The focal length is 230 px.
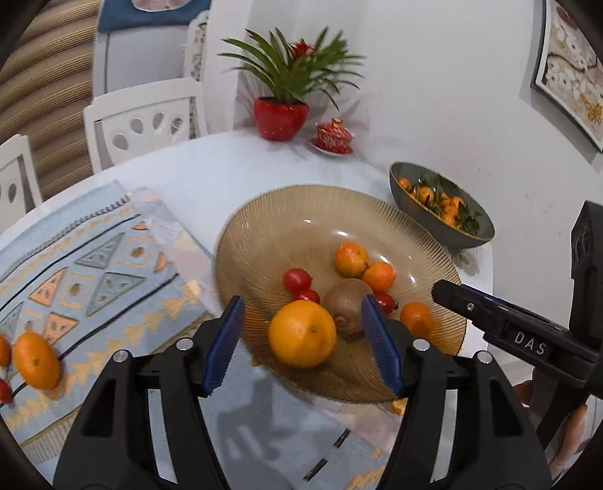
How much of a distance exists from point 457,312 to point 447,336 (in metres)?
0.089

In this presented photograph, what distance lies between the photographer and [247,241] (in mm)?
243

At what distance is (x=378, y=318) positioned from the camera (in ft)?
0.307

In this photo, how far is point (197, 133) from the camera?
610 mm

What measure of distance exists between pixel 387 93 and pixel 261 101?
33.4cm

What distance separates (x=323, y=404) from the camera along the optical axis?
0.165 meters

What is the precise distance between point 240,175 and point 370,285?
1.060ft

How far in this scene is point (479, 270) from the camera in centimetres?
38.0

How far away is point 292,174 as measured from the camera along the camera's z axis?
47.9 cm

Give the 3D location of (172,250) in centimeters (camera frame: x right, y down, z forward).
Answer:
(-15.6, 1.1, 25.1)

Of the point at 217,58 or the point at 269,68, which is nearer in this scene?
the point at 269,68

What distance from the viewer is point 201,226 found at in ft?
1.019

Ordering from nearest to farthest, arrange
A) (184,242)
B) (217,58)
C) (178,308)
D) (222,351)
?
(222,351), (178,308), (184,242), (217,58)

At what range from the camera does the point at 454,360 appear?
0.213ft

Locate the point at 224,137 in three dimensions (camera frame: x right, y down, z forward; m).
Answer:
(-0.213, -0.289, 0.578)

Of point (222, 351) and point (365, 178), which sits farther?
point (365, 178)

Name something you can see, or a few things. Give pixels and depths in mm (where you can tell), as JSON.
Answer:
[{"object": "brown kiwi", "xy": [348, 302], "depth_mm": 215}, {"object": "amber ribbed glass plate", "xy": [301, 196]}, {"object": "patterned mat", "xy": [94, 271]}]

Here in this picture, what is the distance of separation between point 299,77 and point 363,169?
0.297 m
